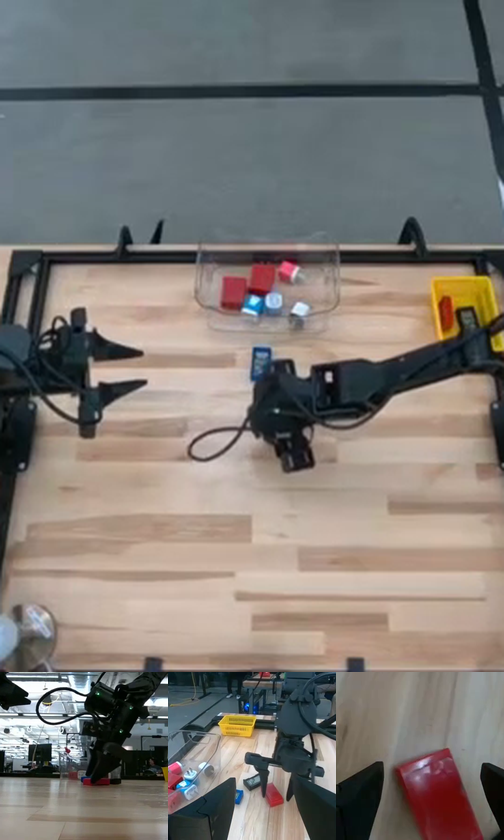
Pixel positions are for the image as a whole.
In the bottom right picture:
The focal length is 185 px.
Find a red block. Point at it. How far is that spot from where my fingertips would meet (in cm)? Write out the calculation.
Where the fingertips would meet: at (434, 769), depth ≈ 10.9 cm
Red block: at (436, 791), depth ≈ 11.1 cm
Forward = object depth − fingertip depth = 11.1 − 10.9 = 0.2 cm
Right of the fingertips ≈ 0.2 cm
Down from the fingertips ≈ 1.4 cm
Total distance = √(forward² + right² + down²) = √(0.2² + 0.2² + 1.4²) = 1.4 cm
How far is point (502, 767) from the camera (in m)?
0.14
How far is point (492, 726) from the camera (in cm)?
14.0
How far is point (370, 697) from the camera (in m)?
0.12
